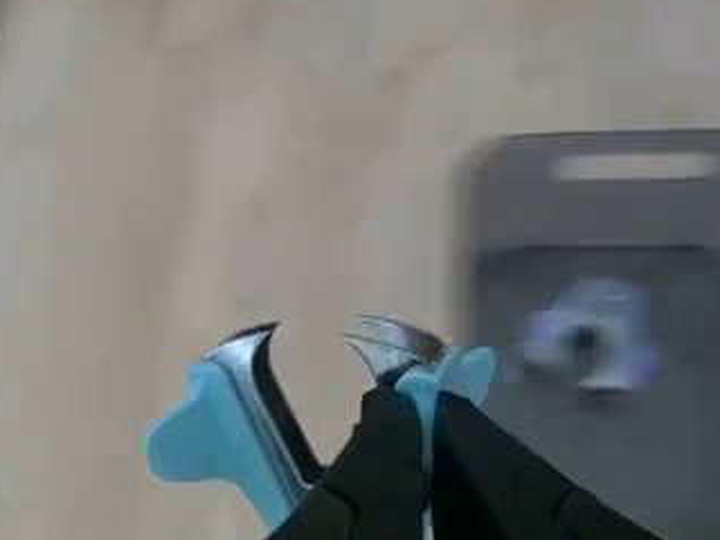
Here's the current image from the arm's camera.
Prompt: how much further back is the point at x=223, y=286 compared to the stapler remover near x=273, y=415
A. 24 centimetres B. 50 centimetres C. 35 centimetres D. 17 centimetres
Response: A. 24 centimetres

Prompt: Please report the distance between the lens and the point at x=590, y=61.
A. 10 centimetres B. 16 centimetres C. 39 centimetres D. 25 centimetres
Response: C. 39 centimetres

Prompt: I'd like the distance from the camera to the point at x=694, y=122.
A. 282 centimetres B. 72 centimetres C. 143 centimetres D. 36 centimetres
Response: D. 36 centimetres

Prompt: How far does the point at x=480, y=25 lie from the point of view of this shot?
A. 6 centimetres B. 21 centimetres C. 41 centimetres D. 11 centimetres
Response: C. 41 centimetres

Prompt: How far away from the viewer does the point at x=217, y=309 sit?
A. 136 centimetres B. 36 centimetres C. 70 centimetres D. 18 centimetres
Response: B. 36 centimetres

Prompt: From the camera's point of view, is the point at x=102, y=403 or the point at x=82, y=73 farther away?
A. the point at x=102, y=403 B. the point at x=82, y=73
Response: B. the point at x=82, y=73

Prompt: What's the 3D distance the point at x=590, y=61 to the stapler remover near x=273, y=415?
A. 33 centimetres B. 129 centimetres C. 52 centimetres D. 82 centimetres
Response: A. 33 centimetres

